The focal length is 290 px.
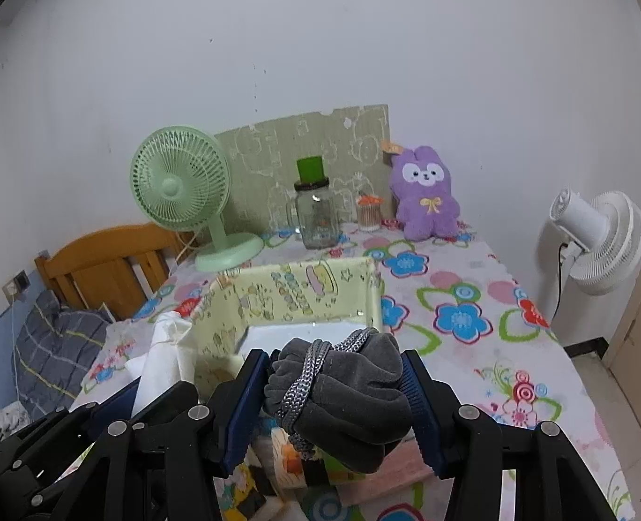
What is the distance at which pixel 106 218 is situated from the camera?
0.757 m

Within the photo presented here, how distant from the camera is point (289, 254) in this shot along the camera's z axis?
24.04 inches

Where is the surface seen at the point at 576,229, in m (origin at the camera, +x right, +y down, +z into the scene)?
(0.595, -0.088, 0.476)

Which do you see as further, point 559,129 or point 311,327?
point 559,129

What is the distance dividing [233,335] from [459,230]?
1.645 feet

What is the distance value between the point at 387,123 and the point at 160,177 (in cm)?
49.2

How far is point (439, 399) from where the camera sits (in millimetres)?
77

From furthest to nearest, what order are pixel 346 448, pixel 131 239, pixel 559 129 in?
1. pixel 131 239
2. pixel 559 129
3. pixel 346 448

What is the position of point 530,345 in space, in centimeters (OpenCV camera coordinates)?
(25.5, 9.8, 27.1)

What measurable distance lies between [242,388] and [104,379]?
17.07 inches

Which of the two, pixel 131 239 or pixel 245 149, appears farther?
pixel 131 239

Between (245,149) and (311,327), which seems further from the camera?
(245,149)

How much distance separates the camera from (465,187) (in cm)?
64.2

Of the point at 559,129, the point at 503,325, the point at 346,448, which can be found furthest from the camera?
the point at 559,129

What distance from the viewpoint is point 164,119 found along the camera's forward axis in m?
0.619

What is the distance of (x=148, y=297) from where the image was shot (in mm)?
905

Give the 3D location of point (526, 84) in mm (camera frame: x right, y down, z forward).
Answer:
(506, -461, 486)

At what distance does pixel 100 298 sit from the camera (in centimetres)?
89.4

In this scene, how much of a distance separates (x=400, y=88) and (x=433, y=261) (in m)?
0.402

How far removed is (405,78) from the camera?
542 mm

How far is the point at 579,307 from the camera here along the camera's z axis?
77.2 centimetres

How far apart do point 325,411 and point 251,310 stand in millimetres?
299

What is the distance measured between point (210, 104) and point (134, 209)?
15.54 inches
